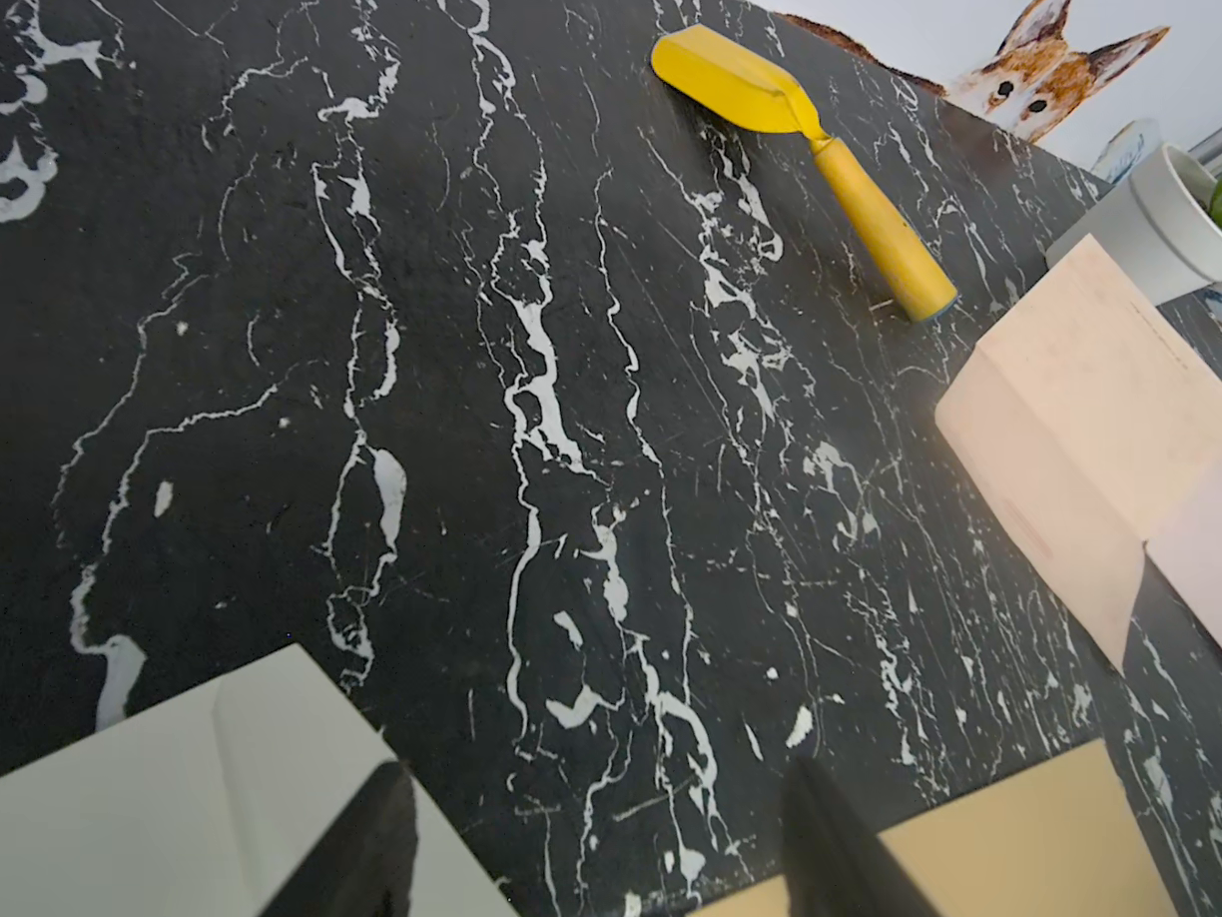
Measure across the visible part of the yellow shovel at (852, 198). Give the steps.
Physical size ≈ 19.4 cm
Opposite edges: (679, 32), (956, 297)
Apparent size = √((956 − 679)² + (297 − 32)²) = 383 px
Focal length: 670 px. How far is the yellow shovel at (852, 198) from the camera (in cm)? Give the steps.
Distance = focal length × physical size ÷ apparent size = 670 × 19.4 ÷ 383 = 33.9 cm
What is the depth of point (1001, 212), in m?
0.488
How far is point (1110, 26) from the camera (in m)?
0.536
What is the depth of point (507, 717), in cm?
17.6
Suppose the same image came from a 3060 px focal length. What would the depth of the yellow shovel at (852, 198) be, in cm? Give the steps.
Distance = focal length × physical size ÷ apparent size = 3060 × 19.4 ÷ 383 = 155.0 cm
